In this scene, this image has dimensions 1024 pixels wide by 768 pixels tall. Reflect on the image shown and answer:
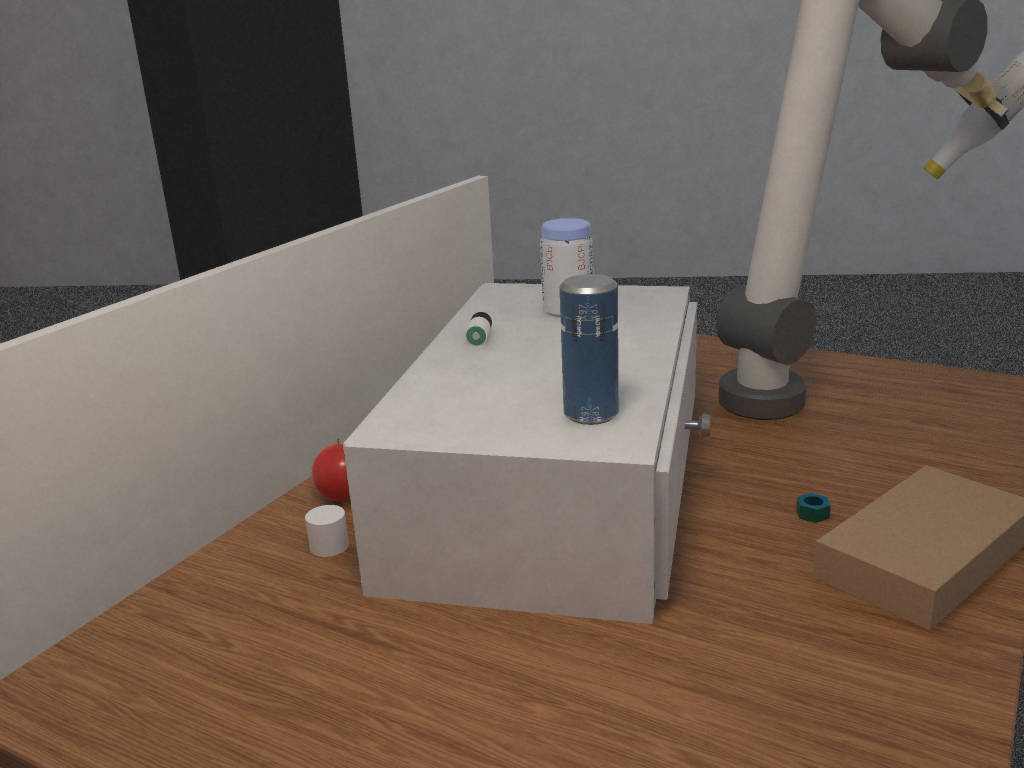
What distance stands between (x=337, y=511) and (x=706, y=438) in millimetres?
488

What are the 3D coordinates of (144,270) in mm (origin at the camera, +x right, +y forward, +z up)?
(-1686, 4381, 521)

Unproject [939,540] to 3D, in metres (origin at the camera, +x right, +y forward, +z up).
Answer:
(0.406, 0.908, -0.149)

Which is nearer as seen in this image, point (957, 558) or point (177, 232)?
point (957, 558)

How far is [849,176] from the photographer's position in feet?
12.633

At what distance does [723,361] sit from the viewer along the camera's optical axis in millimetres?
1473

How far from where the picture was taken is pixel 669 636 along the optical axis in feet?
2.833

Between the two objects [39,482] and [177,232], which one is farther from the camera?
[177,232]

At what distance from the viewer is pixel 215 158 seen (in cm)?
195.3

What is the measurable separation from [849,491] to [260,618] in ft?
2.154

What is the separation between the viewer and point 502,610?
91.2 centimetres

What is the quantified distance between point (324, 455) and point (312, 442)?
29.4cm

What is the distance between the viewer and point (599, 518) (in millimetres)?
851

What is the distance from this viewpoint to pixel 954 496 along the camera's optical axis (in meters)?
0.981

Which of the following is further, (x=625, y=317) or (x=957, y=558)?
(x=625, y=317)

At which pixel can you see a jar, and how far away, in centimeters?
(563,257), 115.6 centimeters

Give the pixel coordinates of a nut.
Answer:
(813, 507)

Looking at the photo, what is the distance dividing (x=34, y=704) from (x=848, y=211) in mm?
3696

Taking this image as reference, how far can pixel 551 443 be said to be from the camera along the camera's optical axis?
86.8 cm
